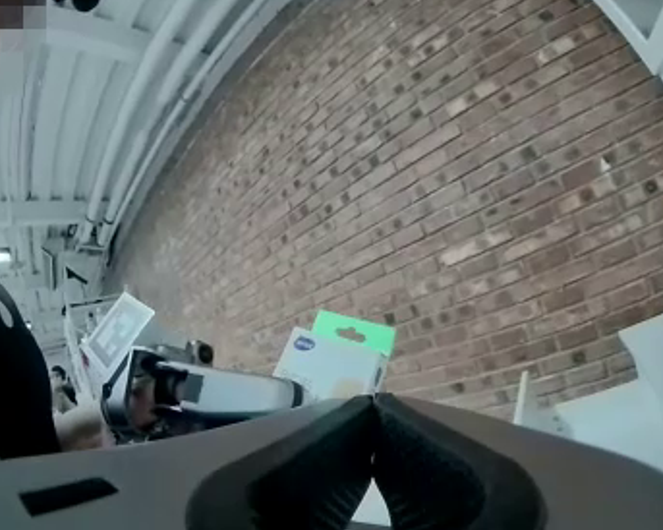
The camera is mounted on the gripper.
The camera sees the spot at (428, 204) at a depth of 0.872m.
The range offset of the spot at (298, 192) beyond the spot at (406, 60) is 0.357m.
The spot at (462, 167) is at a depth of 0.790m.
Depth comparison of the spot at (567, 29) and the box near (331, 351): the farther is the spot at (567, 29).
